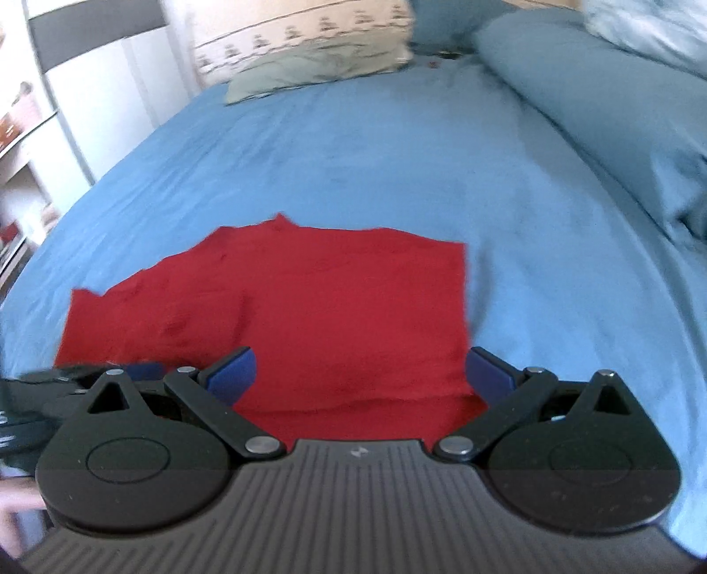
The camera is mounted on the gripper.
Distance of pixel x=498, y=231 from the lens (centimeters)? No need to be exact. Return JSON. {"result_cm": 33}
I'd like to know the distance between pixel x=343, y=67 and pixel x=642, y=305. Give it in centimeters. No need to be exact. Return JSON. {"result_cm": 98}
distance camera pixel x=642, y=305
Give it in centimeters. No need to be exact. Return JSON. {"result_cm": 22}
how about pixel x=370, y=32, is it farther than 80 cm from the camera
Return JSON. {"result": true}
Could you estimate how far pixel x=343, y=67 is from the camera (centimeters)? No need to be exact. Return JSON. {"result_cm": 85}
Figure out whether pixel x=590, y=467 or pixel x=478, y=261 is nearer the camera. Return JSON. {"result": "pixel x=590, y=467"}
